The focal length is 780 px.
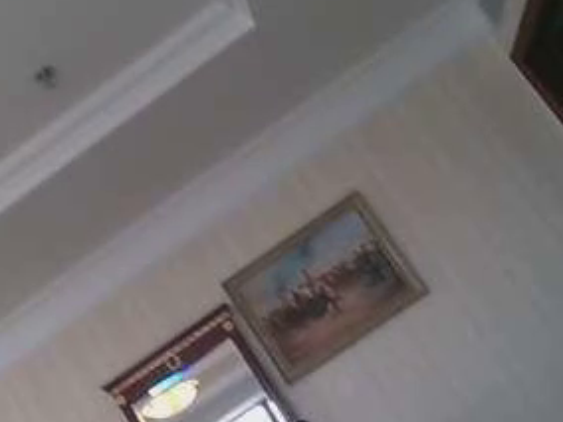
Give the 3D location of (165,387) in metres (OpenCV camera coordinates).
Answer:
(-0.565, 0.860, 3.696)

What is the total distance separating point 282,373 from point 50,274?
48.41 inches

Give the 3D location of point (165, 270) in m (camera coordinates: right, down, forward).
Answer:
(-0.582, 0.301, 3.875)

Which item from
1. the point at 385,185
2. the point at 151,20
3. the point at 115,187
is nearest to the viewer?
the point at 151,20

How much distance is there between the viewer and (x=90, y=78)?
114.61 inches

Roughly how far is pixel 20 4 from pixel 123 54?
0.558 metres

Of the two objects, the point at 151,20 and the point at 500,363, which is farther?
the point at 500,363

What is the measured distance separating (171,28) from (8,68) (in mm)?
652

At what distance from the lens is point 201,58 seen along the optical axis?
3031 millimetres

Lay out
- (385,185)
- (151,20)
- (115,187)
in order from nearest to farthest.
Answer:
(151,20)
(115,187)
(385,185)

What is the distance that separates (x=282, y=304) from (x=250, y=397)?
1.553ft

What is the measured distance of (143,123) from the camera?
3.158 metres

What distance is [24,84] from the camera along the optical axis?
270.3 centimetres

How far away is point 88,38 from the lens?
8.918ft

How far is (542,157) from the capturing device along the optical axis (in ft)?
12.271

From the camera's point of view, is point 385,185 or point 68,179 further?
point 385,185

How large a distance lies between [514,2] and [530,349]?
1506 millimetres

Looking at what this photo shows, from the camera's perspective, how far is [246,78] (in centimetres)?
338.5

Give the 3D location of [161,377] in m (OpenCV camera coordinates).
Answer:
(-0.586, 0.813, 3.706)

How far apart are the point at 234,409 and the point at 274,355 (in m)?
0.319

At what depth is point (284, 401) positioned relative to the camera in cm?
361.7

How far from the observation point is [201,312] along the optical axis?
3795mm

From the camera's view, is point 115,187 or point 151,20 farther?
point 115,187
